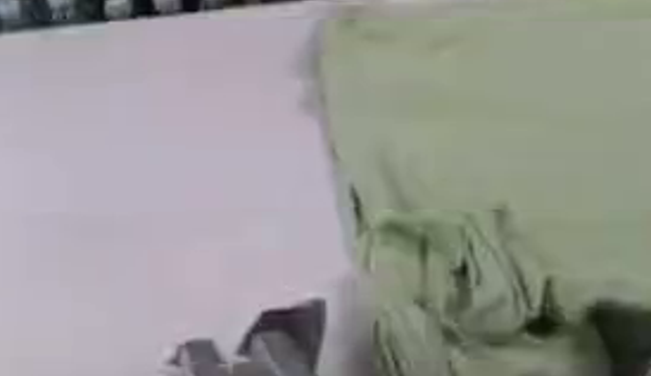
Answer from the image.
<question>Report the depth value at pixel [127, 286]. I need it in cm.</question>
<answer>28.4</answer>
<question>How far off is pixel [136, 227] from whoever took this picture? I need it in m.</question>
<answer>0.313</answer>
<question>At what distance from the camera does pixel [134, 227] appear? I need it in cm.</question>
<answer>31.4</answer>
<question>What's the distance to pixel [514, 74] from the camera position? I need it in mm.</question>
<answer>380</answer>
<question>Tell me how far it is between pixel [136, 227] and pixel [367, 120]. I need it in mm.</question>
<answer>111</answer>
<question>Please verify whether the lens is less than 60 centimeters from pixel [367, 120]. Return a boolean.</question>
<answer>True</answer>
